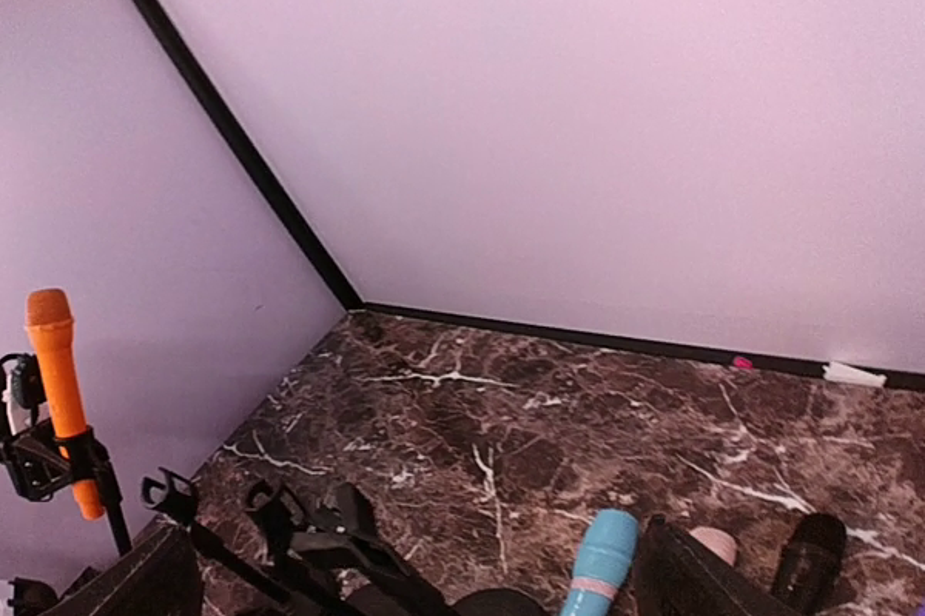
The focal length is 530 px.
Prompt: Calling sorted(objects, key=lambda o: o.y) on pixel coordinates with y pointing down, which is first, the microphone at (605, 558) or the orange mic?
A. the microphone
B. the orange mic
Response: B. the orange mic

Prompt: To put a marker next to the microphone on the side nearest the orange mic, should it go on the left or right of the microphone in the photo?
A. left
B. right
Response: A. left

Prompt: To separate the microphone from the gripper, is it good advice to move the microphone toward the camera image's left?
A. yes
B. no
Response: B. no

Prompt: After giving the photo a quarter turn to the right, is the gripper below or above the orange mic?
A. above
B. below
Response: B. below

